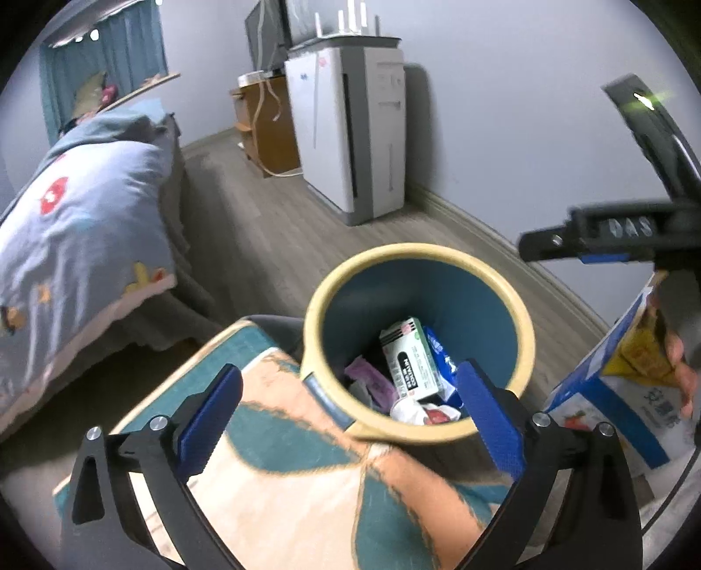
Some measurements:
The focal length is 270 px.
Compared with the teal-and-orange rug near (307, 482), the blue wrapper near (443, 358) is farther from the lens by 19.7 cm.
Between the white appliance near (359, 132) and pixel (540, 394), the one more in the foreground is pixel (540, 394).
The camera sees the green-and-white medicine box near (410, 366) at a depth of 40.8 cm.
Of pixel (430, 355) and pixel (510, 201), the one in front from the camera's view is pixel (430, 355).
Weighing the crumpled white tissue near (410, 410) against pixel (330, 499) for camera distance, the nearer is pixel (330, 499).
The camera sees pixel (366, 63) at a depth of 51.9 cm.
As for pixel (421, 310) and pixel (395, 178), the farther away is pixel (395, 178).
